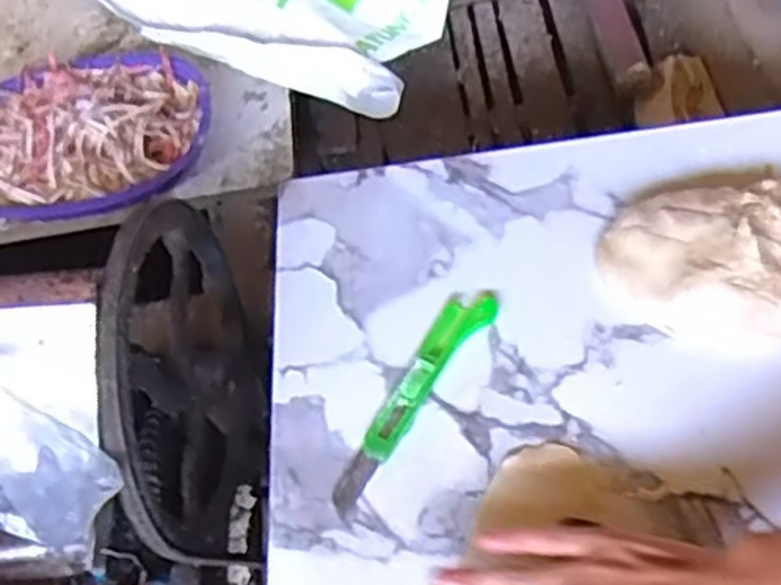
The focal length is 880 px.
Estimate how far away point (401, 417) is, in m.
0.616
